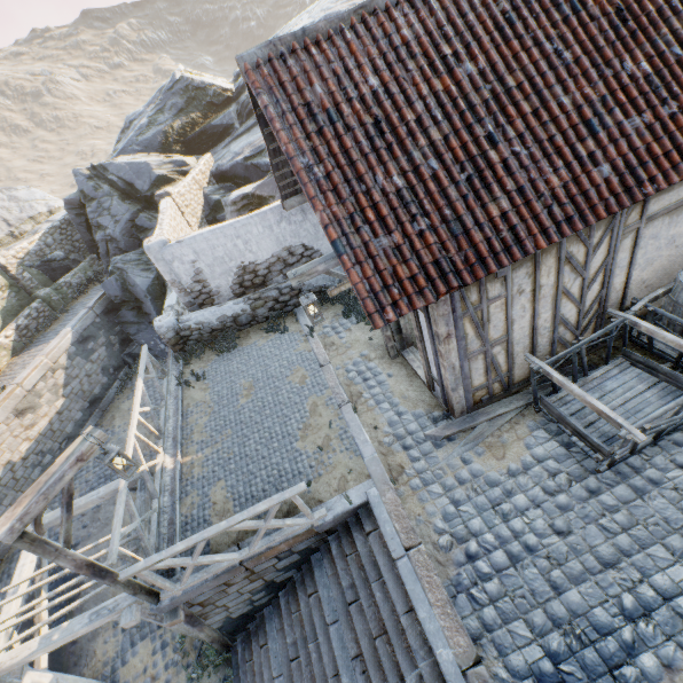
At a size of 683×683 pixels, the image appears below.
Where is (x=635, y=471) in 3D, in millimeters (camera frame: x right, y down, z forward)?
(4248, 1885, 5349)

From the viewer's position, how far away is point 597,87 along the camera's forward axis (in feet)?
17.1

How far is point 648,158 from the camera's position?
5.14m

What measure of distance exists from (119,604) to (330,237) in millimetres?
7319

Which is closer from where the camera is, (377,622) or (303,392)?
(377,622)

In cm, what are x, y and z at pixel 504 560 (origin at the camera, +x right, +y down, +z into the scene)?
(223, 301, 504)

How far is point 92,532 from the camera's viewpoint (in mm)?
11649

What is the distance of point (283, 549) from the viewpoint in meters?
6.27

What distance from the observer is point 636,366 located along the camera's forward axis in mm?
6354

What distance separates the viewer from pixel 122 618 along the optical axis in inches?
249

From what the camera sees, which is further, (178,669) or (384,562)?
(178,669)

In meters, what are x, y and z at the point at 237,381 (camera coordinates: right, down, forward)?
(-2.75, 1.05, 9.66)

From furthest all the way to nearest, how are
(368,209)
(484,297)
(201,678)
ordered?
(201,678), (484,297), (368,209)

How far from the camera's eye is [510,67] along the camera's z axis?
17.2ft

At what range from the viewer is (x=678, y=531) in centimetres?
472

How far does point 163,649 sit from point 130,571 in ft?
17.0

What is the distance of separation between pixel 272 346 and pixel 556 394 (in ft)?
22.7

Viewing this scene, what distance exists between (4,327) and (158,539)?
15.4 metres

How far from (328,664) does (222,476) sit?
3.69 meters

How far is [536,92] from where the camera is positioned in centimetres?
522

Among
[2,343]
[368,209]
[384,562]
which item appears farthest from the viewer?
[2,343]

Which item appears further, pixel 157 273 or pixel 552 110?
pixel 157 273

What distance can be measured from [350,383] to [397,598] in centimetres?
418
